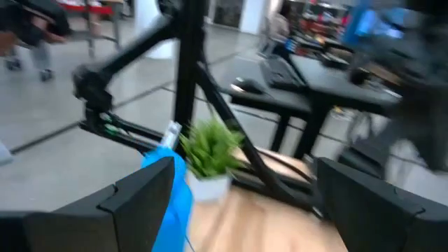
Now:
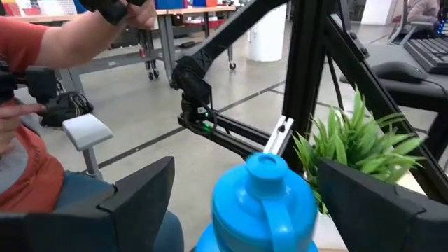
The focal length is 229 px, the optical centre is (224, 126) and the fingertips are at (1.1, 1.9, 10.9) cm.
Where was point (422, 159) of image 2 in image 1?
[246, 144]
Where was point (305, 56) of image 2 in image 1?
[185, 85]
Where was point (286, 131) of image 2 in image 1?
[175, 132]
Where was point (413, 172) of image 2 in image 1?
[244, 152]
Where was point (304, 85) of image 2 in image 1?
[186, 103]
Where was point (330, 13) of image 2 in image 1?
[197, 60]
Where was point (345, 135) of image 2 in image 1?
[208, 133]
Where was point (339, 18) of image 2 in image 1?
[202, 63]
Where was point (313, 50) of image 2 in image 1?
[189, 81]
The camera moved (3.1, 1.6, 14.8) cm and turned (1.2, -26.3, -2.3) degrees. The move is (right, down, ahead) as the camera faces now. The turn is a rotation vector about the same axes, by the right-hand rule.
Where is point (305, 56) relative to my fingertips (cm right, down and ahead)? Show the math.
Same point in image 1: (185, 85)
Lens distortion: small
Corrected for the turn = (185, 85) rotated by (-1.2, 26.3, 2.3) degrees = (294, 89)
Disparity in y = 89 - 56 = 33 px
Pixels from centre = 89 - 126 = -37 px
Depth = (focal length * move down - pixels from centre * move ahead) / disparity = (229 * 1.6 - (-37) * 14.8) / 33 = (366.4 - (-547.6)) / 33 = 914 / 33 = 27.7 cm
Right of the camera = (x - centre x) * depth / focal length = (305 - 224) * 27.7 / 229 = 9.8 cm
Down from the camera = (y - centre y) * depth / focal length = (56 - 126) * 27.7 / 229 = -8.5 cm
From the fingertips = (right, down, depth) - fingertips = (9.8, -8.5, 27.7) - (1.1, 1.9, 10.9) = (8.7, -10.4, 16.8) cm
Between the fingers? no
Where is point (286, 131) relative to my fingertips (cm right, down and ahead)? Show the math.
Same point in image 1: (175, 132)
Lens distortion: small
Corrected for the turn = (175, 132) rotated by (-1.2, 26.3, 2.3) degrees = (282, 137)
Disparity in y = 137 - 131 = 6 px, too small to triangulate
Estimated depth: about 31.2 cm
Right of the camera = (x - centre x) * depth / focal length = (286 - 224) * 31.2 / 229 = 8.4 cm
Down from the camera = (y - centre y) * depth / focal length = (131 - 126) * 31.2 / 229 = 0.7 cm
From the fingertips = (right, down, depth) - fingertips = (8.4, 0.7, 31.2) - (1.1, 1.9, 10.9) = (7.3, -1.2, 20.3) cm
Between the fingers? no
